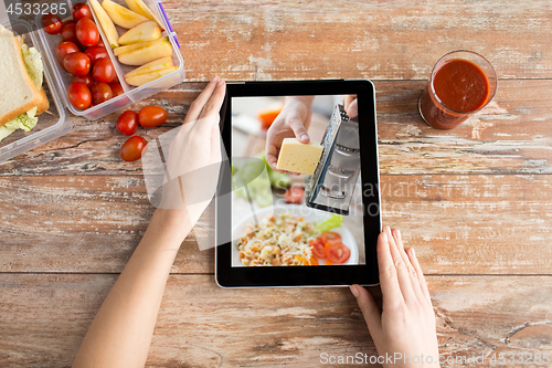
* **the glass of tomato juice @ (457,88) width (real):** 7.0 centimetres
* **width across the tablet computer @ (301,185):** 18.7 centimetres
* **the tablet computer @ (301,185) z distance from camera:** 46.9 centimetres
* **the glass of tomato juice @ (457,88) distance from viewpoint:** 44.0 centimetres
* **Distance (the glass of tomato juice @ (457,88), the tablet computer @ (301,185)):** 20.3 centimetres
